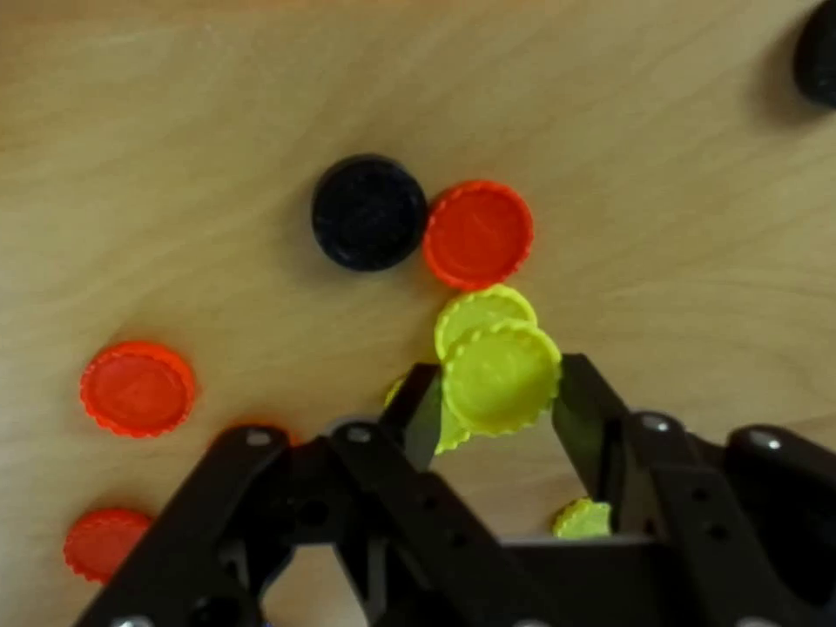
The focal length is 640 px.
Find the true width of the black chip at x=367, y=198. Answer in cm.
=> 3.2 cm
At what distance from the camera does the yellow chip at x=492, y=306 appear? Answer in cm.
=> 19.8 cm
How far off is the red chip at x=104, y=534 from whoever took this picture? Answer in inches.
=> 8.7 in
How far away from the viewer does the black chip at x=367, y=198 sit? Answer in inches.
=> 6.8 in
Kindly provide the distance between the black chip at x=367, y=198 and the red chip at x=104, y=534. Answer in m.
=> 0.148 m
